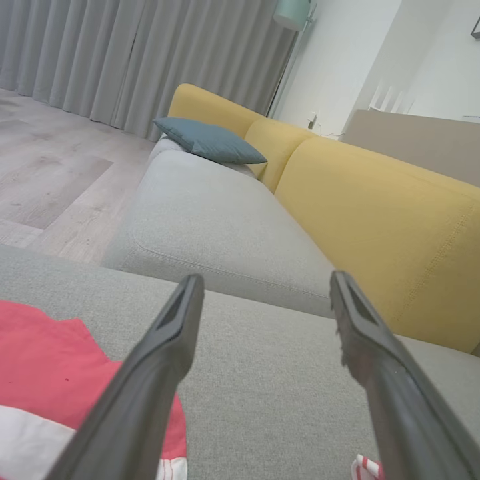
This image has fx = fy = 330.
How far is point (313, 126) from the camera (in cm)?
229.6
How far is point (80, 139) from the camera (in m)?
2.428
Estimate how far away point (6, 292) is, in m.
0.314
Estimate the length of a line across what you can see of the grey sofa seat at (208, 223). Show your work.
Physical size ≈ 52.7 cm
Opposite edges: (131, 206), (319, 248)
Apparent size = sqrt((319 - 131)^2 + (248 - 206)^2) = 193 px
